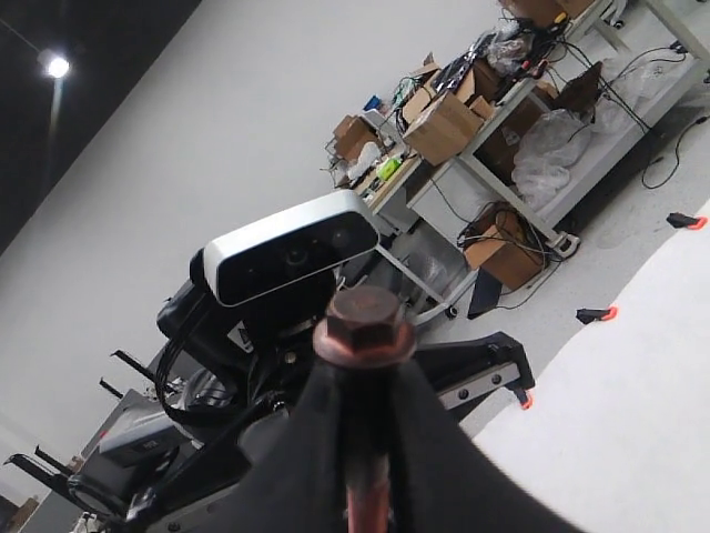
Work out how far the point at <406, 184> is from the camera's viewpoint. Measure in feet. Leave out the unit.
10.4
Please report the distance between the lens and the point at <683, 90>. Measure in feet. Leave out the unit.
7.7
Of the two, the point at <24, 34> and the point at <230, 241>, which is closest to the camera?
point at <230, 241>
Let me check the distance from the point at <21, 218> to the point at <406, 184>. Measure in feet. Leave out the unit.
9.8
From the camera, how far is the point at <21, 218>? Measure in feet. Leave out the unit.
13.5
